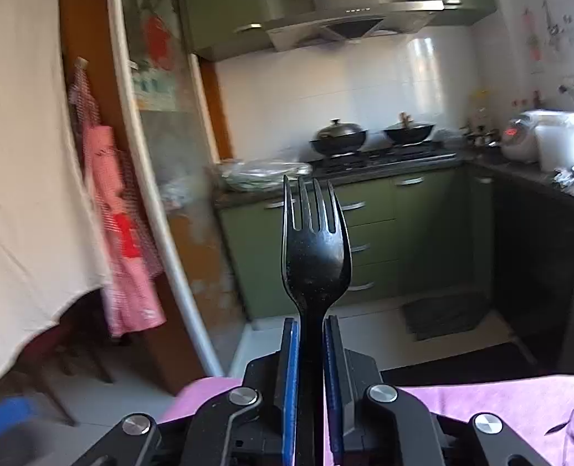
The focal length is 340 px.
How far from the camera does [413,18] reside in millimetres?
1524

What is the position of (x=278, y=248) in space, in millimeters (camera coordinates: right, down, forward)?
(-42, 80, 1769)

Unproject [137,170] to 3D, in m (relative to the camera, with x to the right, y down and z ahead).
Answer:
(-0.519, -0.220, 1.095)

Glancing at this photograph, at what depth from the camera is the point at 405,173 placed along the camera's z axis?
1585mm

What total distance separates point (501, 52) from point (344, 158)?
3.909 feet

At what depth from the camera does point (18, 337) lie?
2.457 ft

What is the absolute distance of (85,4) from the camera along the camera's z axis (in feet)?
3.122

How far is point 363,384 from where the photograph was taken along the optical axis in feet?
0.272

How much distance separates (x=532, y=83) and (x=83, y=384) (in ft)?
10.252

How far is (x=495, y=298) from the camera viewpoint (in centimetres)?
141.0

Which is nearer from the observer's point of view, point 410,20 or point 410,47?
point 410,20

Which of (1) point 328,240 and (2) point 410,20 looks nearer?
(1) point 328,240

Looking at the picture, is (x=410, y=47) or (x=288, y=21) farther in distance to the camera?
(x=410, y=47)

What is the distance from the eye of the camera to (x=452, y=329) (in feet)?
4.887

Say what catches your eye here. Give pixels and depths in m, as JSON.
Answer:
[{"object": "black plastic fork", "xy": [314, 259], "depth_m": 0.126}]

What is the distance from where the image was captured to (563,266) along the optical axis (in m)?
0.808

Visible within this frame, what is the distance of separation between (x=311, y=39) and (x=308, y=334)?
81.88 inches

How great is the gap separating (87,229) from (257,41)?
1392 millimetres
